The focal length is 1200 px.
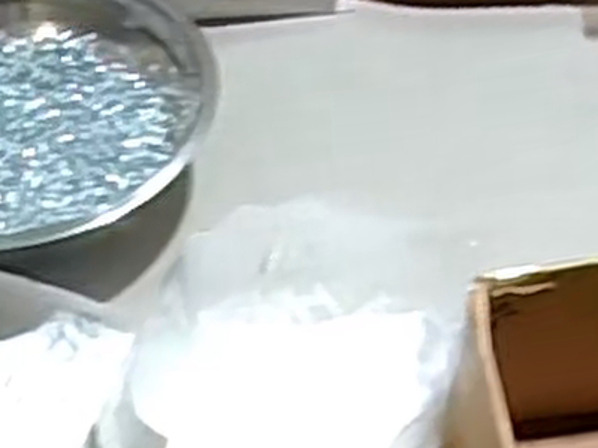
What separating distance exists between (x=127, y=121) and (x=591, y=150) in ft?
0.97

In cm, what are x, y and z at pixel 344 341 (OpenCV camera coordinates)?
(2.2, 5.7, 59.1)

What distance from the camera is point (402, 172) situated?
76.0cm

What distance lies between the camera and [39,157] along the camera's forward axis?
73.3 centimetres

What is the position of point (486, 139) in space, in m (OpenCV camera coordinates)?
(0.120, -0.055, 0.783)

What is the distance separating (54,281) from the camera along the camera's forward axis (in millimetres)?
666

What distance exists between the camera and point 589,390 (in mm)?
601

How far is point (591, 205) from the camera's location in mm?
732

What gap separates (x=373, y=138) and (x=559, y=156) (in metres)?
0.12

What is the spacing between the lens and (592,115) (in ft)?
2.63

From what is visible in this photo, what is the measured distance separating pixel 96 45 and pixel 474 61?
0.843ft

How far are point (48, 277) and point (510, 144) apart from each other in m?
0.31

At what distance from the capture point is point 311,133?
2.517ft

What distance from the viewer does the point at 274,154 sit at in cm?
75.2

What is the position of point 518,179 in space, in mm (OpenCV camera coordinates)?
(136, -28, 761)

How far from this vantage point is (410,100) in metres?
0.80

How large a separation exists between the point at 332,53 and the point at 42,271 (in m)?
0.26
